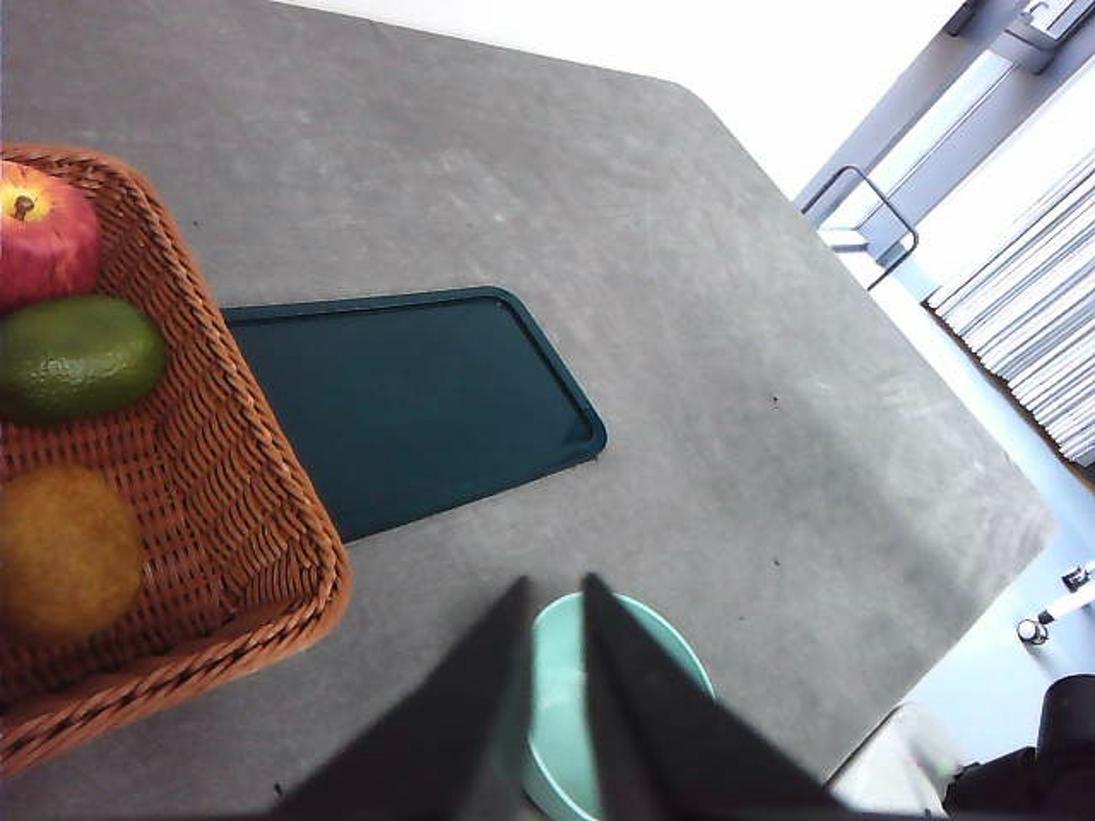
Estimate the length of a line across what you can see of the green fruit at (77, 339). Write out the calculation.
Real size ≈ 5.4 cm
Edges: (72, 298), (87, 416)
Size in the image = sqrt((87 - 72)^2 + (416 - 298)^2) = 119 px
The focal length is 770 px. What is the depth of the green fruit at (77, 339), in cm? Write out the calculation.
Distance = focal length * real size / size in the image = 770 * 5.4 / 119 = 34.9 cm
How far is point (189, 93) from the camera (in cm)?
58.1
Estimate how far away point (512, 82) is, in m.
0.869
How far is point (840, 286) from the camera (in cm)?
98.9
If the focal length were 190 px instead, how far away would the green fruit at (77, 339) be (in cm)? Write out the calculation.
Distance = focal length * real size / size in the image = 190 * 5.4 / 119 = 8.6 cm
